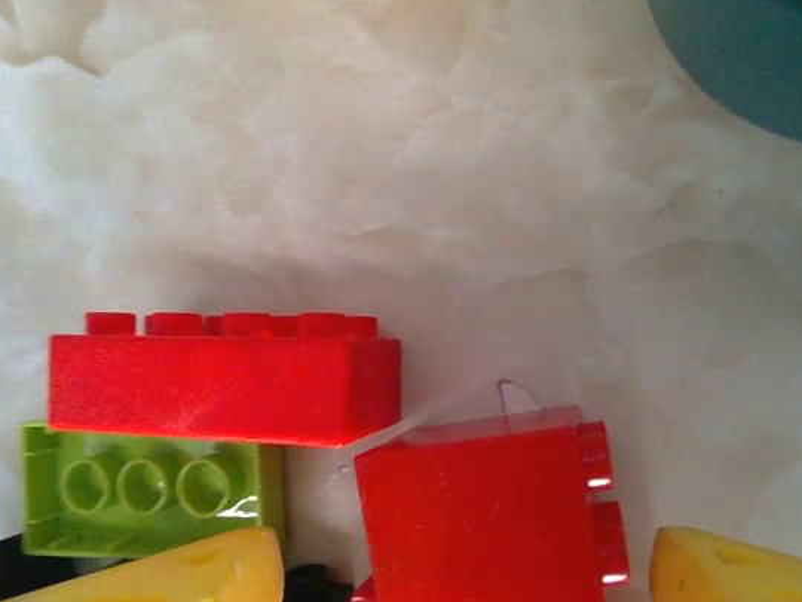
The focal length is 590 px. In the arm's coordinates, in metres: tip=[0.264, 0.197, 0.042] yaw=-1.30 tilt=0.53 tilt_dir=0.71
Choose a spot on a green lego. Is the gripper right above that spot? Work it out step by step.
Green lego: pixel (104, 494)
Where the gripper would land: (470, 552)
Offset right in the picture: about -0.091 m
Offset up in the picture: about 0.000 m
Picture right, in the arm's axes = (cos(yaw), sin(yaw)) = (cos(-1.30), sin(-1.30)) = (0.267, -0.964)
Picture up, in the arm's axes = (-sin(yaw), cos(yaw)) = (0.964, 0.267)
Move = offset right * picture right + offset up * picture up = -0.091 * (0.267, -0.964) + 0.000 * (0.964, 0.267) = (-0.024, 0.088) m
Goal = tip + move = (0.264, 0.197) + (-0.024, 0.088) = (0.240, 0.285) m
Length of the move = sqrt((-0.024)^2 + 0.088^2) = 0.091 m
Lined up (within 0.02 m)? 0.091 >= 0.02, so no
